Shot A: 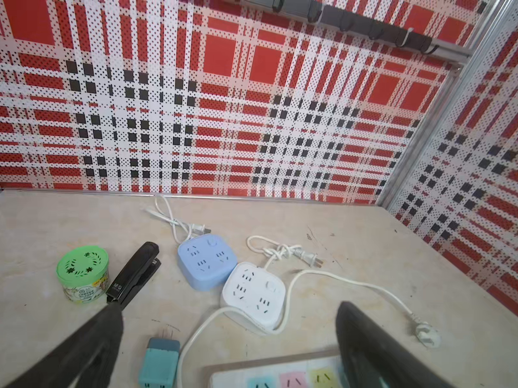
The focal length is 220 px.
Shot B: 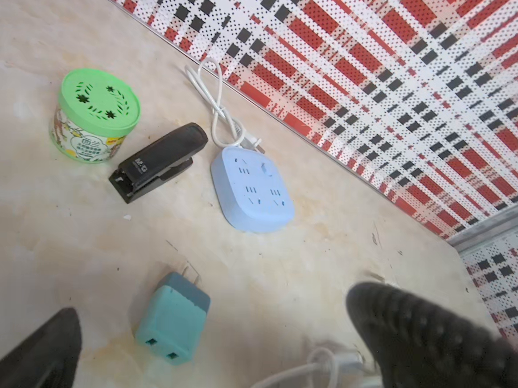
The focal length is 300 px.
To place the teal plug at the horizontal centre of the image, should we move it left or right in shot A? right
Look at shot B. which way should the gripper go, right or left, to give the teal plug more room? right
